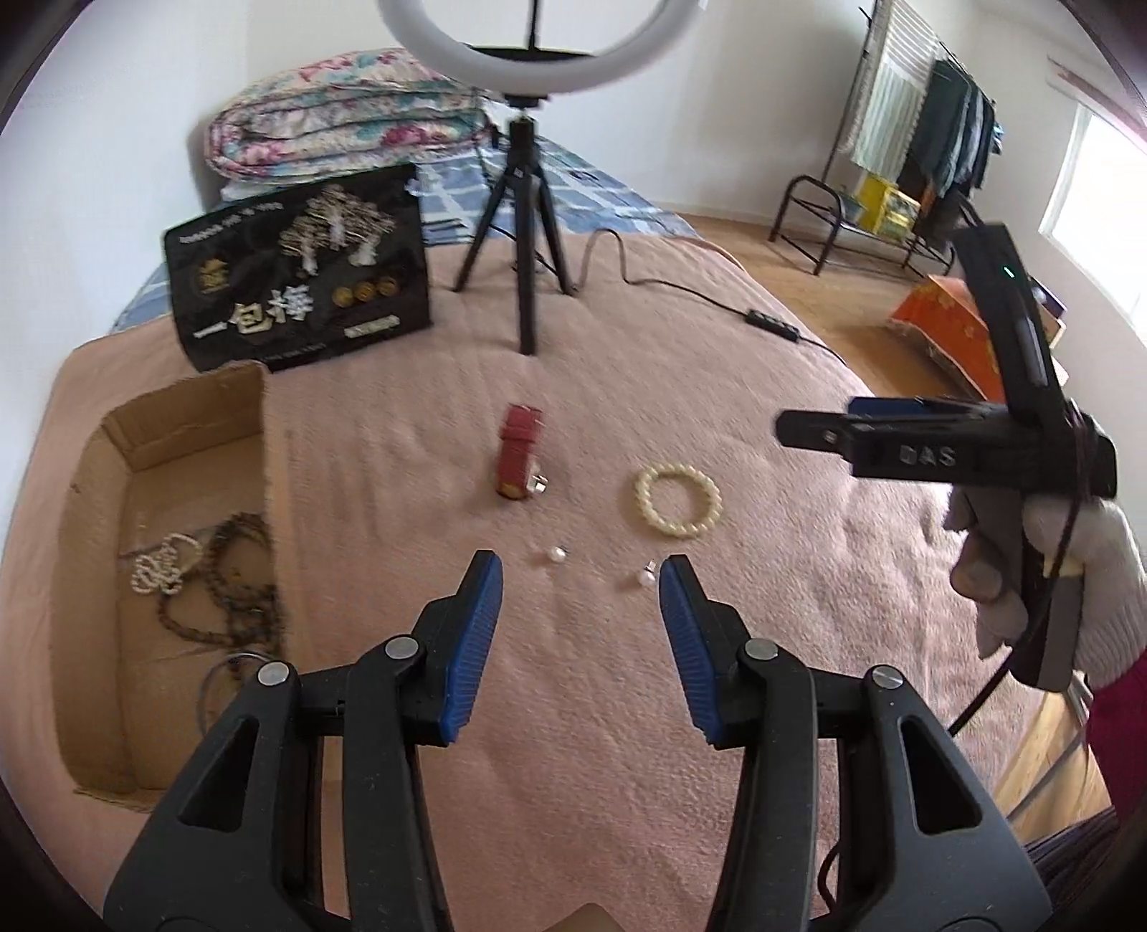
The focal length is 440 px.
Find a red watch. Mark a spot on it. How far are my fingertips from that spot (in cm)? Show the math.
Where the fingertips would meet: at (575, 567), depth ≈ 13.1 cm
Red watch: at (520, 480), depth ≈ 24.4 cm
Forward = object depth - fingertip depth = 24.4 - 13.1 = 11.3 cm
Right of the fingertips ≈ -3.1 cm
Down from the fingertips ≈ -1.9 cm
Total distance = √(forward² + right² + down²) = √(11.3² + (-3.1)² + (-1.9)²) = 11.9 cm
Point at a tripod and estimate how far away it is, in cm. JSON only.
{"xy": [523, 176], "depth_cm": 31.4}
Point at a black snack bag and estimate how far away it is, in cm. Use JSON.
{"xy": [316, 269], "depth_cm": 29.8}
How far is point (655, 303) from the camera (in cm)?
46.8
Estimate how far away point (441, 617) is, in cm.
8.9
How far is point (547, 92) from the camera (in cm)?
25.7
